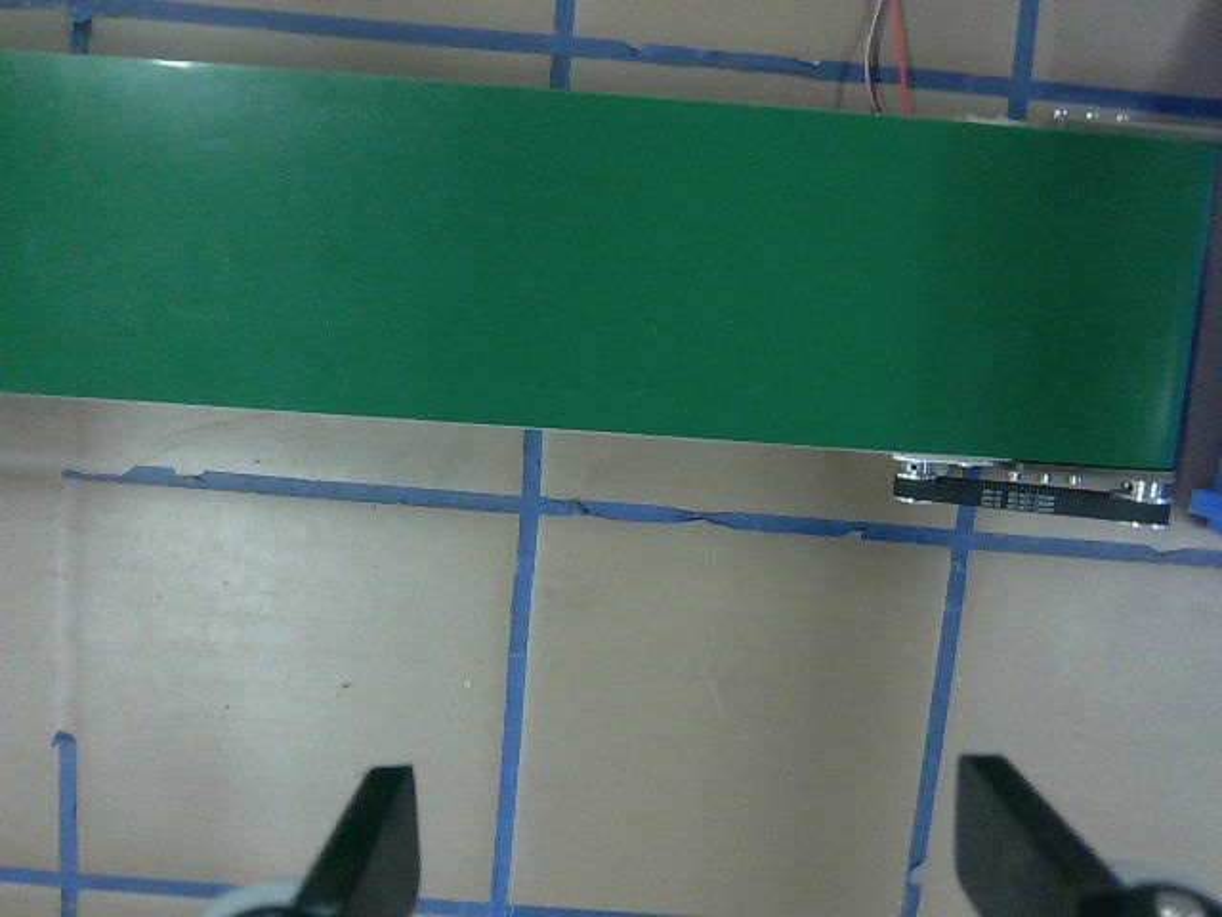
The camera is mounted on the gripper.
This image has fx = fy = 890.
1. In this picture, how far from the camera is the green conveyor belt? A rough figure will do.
39 cm
